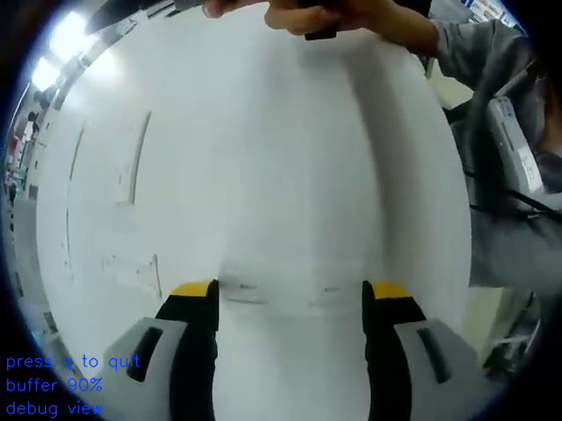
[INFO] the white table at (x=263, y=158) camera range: 14.1 centimeters
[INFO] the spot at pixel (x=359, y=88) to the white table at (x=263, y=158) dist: 11.9 centimeters
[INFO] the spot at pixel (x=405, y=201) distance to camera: 13.4 centimeters
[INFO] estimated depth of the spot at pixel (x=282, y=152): 14.1 centimeters
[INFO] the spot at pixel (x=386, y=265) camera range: 12.9 centimeters
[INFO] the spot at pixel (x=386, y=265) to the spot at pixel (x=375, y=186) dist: 6.4 centimeters
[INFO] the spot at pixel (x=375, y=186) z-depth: 13.6 centimeters
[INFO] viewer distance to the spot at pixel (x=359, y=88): 14.8 centimeters
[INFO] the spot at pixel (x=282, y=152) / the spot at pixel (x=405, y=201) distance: 11.0 centimeters
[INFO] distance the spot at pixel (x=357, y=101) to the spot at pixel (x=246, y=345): 24.5 centimeters
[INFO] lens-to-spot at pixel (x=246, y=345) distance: 12.7 centimeters
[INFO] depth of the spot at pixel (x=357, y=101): 14.6 centimeters
